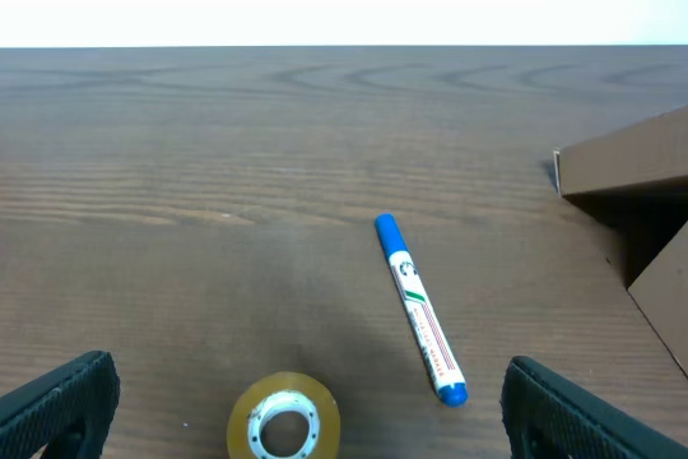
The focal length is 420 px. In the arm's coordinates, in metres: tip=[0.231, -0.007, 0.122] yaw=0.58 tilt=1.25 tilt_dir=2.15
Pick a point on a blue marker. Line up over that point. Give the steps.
Blue marker: at (418, 313)
Going straight down, the gripper lands: below the image
Offset right in the image ≈ 0.068 m
Offset up in the image ≈ 0.102 m
Image right, in the arm's axes = (cos(yaw), sin(yaw)) = (cos(0.58), sin(0.58)) = (0.836, 0.548)
Image up, in the arm's axes = (-sin(yaw), cos(yaw)) = (-0.548, 0.836)
Move = offset right × image right + offset up × image up = 0.068 × (0.836, 0.548) + 0.102 × (-0.548, 0.836) = (0.001, 0.123) m
Target = tip + move = (0.231, -0.007) + (0.001, 0.123) = (0.232, 0.116) m
Distance to move = √(0.001² + 0.123²) = 0.123 m
Lined up before the move (within 0.02 m)? 0.123 ≥ 0.02, so no
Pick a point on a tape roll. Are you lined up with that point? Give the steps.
Tape roll: at (283, 427)
Going straight down, the gripper lands: below the image
Offset right in the image ≈ -0.012 m
Offset up in the image ≈ 0.038 m
Image right, in the arm's axes = (cos(yaw), sin(yaw)) = (cos(0.58), sin(0.58)) = (0.836, 0.548)
Image up, in the arm's axes = (-sin(yaw), cos(yaw)) = (-0.548, 0.836)
Move = offset right × image right + offset up × image up = -0.012 × (0.836, 0.548) + 0.038 × (-0.548, 0.836) = (-0.031, 0.025) m
Target = tip + move = (0.231, -0.007) + (-0.031, 0.025) = (0.200, 0.018) m
Distance to move = √((-0.031)² + 0.025²) = 0.040 m
Lined up (within 0.02 m)? 0.040 ≥ 0.02, so no
